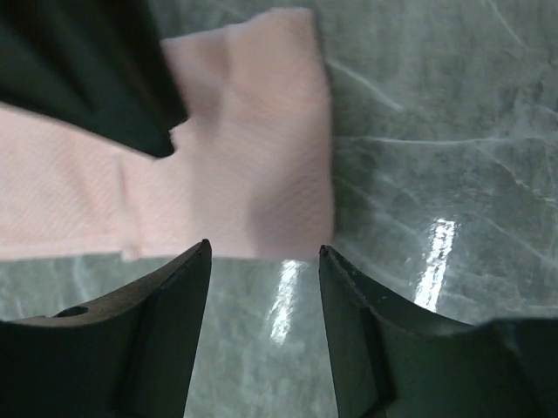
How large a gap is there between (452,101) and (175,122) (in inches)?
5.72

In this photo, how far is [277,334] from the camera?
0.720 feet

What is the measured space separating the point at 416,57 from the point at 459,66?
0.071 feet

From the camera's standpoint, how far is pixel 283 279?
0.213 metres

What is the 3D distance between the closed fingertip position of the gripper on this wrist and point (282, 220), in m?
0.047

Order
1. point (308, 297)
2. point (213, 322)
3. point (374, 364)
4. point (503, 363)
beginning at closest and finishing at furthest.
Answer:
point (503, 363) < point (374, 364) < point (308, 297) < point (213, 322)

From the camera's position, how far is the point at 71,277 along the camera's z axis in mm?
258

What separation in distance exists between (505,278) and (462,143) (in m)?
0.076

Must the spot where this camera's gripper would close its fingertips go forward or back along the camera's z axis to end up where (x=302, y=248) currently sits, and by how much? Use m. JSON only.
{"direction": "forward", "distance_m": 0.044}

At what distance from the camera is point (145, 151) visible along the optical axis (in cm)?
15.7

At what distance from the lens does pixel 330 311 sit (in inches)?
4.92

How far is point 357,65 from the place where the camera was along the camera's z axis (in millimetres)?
185

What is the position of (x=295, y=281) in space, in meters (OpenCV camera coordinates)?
(0.011, 0.044, 0.211)

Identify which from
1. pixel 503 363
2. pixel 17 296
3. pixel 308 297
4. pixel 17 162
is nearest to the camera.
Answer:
pixel 503 363

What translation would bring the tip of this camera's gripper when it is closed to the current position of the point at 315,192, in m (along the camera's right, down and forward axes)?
(0.027, -0.028, 0.040)

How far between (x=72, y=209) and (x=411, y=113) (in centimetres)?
23.4

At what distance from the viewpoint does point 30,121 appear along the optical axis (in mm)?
243

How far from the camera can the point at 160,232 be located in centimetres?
22.4

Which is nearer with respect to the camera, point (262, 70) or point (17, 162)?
point (262, 70)

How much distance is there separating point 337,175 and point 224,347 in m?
0.138

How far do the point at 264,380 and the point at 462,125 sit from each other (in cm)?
19.6

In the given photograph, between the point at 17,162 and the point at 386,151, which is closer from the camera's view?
the point at 386,151

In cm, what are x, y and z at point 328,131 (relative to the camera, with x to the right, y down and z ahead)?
(2.8, -4.4, 18.8)

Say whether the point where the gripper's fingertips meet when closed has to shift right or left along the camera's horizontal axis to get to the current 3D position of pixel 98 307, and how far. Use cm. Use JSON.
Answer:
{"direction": "left", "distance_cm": 3.5}

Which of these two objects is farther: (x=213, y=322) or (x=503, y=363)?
(x=213, y=322)

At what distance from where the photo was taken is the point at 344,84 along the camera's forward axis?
0.617ft

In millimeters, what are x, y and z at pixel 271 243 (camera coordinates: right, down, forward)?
(-4, 19, 197)
